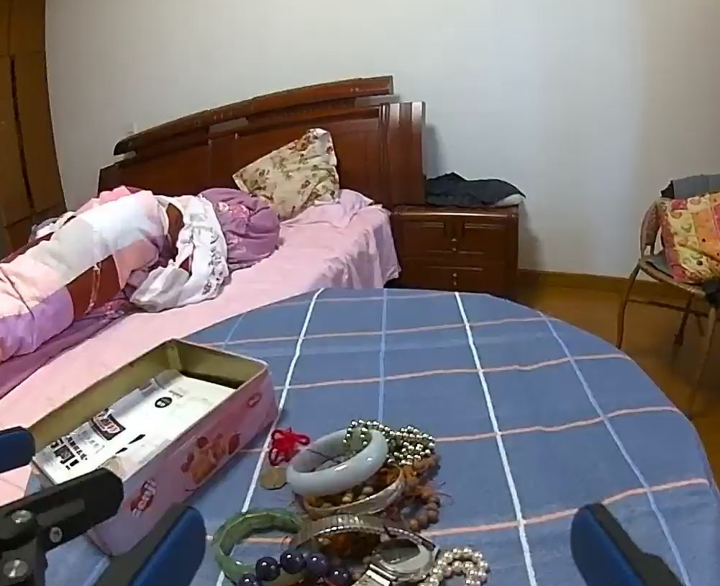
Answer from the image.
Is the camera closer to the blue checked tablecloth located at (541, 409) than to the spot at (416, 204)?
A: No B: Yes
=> B
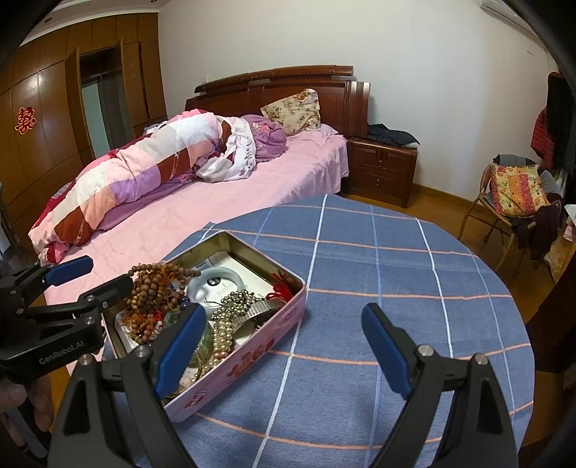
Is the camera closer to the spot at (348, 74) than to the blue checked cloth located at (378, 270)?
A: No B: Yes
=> A
